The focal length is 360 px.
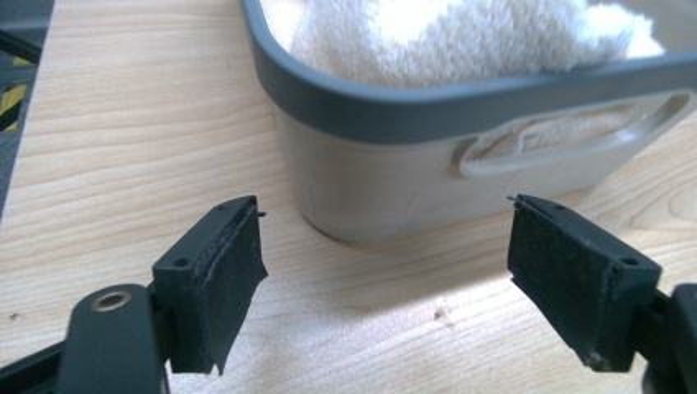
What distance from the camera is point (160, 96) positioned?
20.3cm

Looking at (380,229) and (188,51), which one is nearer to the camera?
(380,229)

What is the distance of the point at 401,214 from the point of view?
0.142 metres

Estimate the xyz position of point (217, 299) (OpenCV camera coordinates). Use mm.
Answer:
(-27, 21, 72)

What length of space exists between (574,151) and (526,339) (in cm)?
7.7

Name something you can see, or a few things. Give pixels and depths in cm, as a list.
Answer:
- towel [461,36]: 9.2 cm

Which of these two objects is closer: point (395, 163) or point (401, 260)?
point (395, 163)

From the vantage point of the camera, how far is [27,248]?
147 millimetres

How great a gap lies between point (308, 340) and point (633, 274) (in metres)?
0.107

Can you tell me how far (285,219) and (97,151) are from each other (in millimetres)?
103

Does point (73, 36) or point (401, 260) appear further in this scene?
point (73, 36)

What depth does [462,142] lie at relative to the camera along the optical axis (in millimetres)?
105

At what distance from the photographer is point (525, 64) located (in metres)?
0.090

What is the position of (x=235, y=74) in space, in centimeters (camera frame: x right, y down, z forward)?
(-7.0, -7.6, 21.9)

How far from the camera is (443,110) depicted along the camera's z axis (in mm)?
85

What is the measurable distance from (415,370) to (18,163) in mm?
204

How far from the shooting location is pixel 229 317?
7.8 centimetres

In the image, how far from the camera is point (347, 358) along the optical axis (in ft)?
0.440
